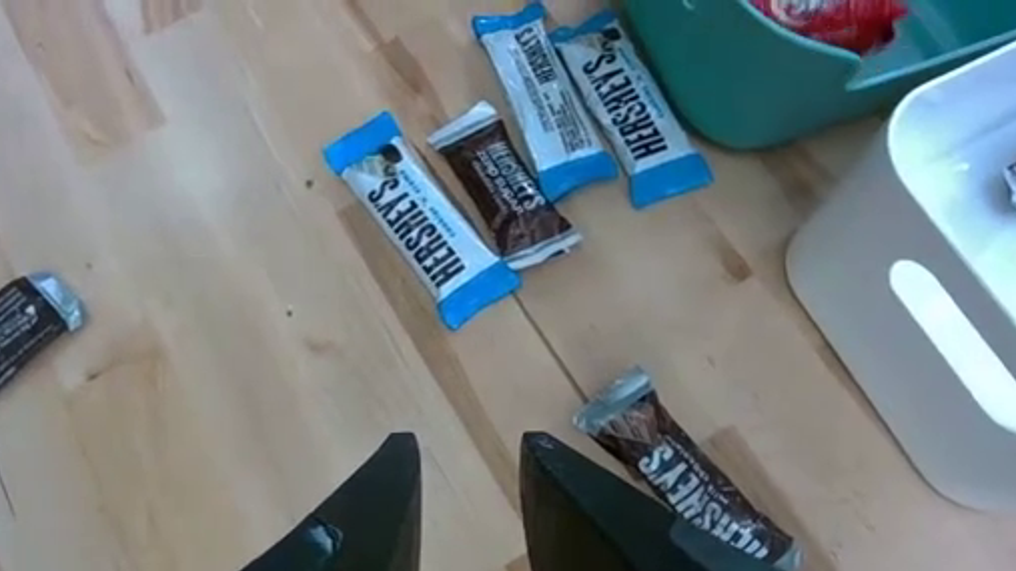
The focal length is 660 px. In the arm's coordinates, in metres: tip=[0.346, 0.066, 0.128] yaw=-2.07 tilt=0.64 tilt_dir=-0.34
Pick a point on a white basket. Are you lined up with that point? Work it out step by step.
White basket: at (928, 271)
Where the gripper would land if lowered vertically: (495, 508)
Offset right in the image ~ 0.125 m
Offset up in the image ~ 0.063 m
Image right, in the arm's axes = (cos(yaw), sin(yaw)) = (cos(-2.07), sin(-2.07)) = (-0.479, -0.878)
Image up, in the arm's axes = (-sin(yaw), cos(yaw)) = (0.878, -0.479)
Move = offset right * image right + offset up * image up = 0.125 * (-0.479, -0.878) + 0.063 * (0.878, -0.479) = (-0.005, -0.140) m
New position = tip + move = (0.346, 0.066) + (-0.005, -0.140) = (0.341, -0.074) m
Distance to move = sqrt((-0.005)**2 + (-0.140)**2) = 0.140 m
Lined up (within 0.02 m)? 0.140 >= 0.02, so no
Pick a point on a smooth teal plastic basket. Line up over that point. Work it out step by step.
Smooth teal plastic basket: at (762, 87)
Where the gripper would land if lowered vertically: (495, 508)
Offset right in the image ~ 0.094 m
Offset up in the image ~ 0.138 m
Image right, in the arm's axes = (cos(yaw), sin(yaw)) = (cos(-2.07), sin(-2.07)) = (-0.479, -0.878)
Image up, in the arm's axes = (-sin(yaw), cos(yaw)) = (0.878, -0.479)
Move = offset right * image right + offset up * image up = 0.094 * (-0.479, -0.878) + 0.138 * (0.878, -0.479) = (0.076, -0.149) m
New position = tip + move = (0.346, 0.066) + (0.076, -0.149) = (0.422, -0.083) m
Distance to move = sqrt(0.076**2 + (-0.149)**2) = 0.167 m
Lined up before the move (within 0.02 m)? 0.167 >= 0.02, so no
